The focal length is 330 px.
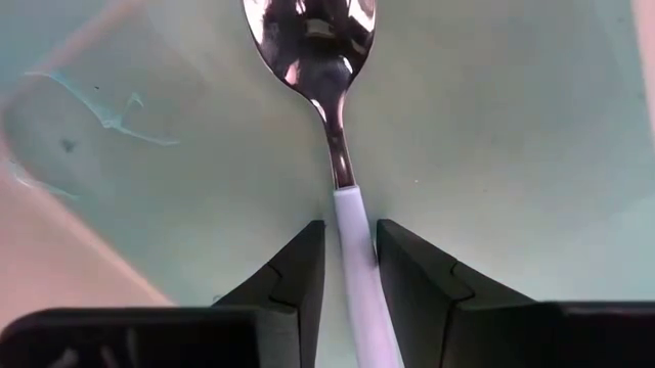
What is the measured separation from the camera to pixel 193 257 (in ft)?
0.38

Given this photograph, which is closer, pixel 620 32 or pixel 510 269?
pixel 620 32

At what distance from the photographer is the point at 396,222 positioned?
0.11 meters

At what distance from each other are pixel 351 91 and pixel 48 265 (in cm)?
12.3

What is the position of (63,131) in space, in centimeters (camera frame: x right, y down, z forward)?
(-7.6, -1.5, 9.5)

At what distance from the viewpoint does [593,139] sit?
0.308ft

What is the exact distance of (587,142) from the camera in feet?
0.31

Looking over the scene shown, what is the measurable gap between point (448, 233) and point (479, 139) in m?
0.03

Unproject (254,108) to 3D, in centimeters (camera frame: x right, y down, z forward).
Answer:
(-2.0, -2.0, 9.1)

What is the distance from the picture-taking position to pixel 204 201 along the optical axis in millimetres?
105

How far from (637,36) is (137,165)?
0.451 ft

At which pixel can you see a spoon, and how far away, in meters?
(324,73), 0.085 meters

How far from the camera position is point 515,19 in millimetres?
80

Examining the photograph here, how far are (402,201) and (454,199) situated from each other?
0.053 feet

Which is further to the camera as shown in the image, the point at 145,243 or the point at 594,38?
the point at 145,243

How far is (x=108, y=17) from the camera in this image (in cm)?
8.2

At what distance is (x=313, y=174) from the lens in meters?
0.10
